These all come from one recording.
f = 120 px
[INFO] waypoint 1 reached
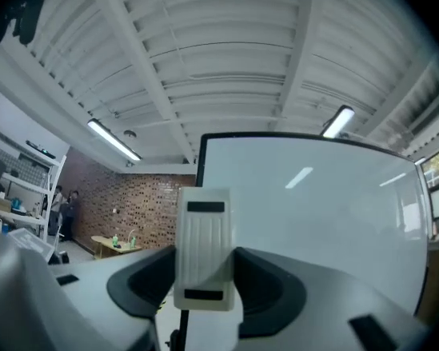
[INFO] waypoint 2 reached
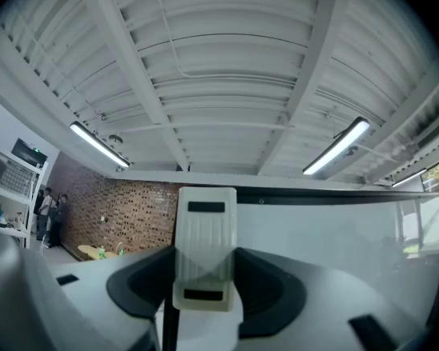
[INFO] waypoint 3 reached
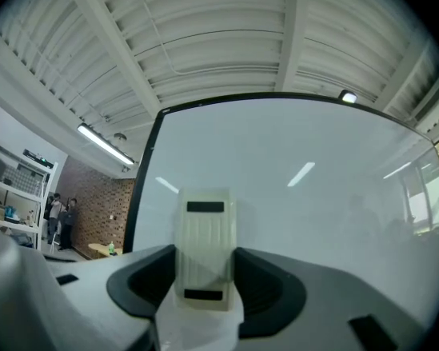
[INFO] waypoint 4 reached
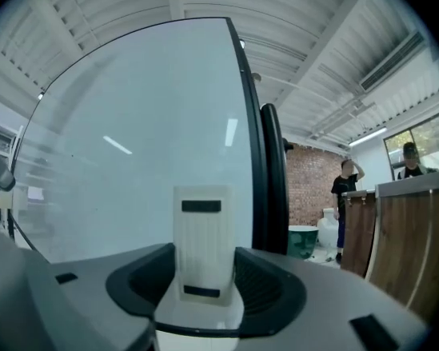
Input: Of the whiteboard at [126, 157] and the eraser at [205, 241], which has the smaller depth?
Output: the eraser
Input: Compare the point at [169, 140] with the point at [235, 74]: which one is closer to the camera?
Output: the point at [169, 140]
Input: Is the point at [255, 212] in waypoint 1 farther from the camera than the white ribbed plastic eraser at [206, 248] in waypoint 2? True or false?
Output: true
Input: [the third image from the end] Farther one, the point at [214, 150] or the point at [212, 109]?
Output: the point at [214, 150]
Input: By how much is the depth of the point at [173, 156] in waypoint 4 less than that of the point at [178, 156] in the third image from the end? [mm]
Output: 1915 mm
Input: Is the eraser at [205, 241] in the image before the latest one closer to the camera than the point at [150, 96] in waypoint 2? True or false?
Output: true
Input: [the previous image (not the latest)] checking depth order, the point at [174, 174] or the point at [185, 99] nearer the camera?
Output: the point at [174, 174]
